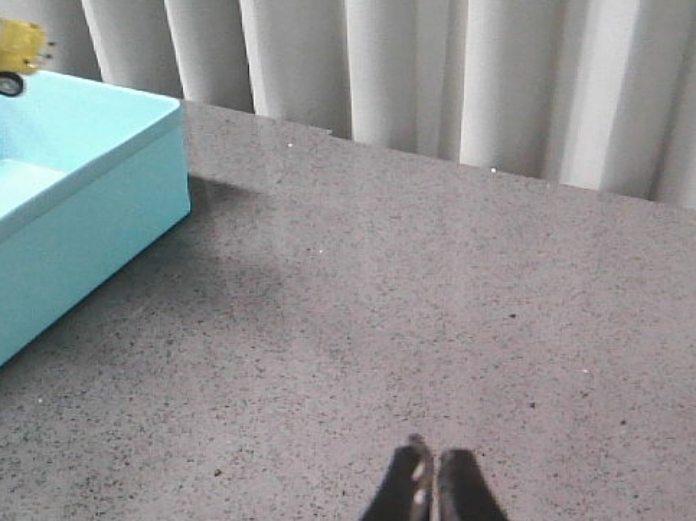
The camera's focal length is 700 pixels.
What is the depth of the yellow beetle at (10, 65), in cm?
41.1
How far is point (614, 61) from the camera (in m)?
0.613
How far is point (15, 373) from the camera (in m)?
0.483
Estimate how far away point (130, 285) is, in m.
0.558
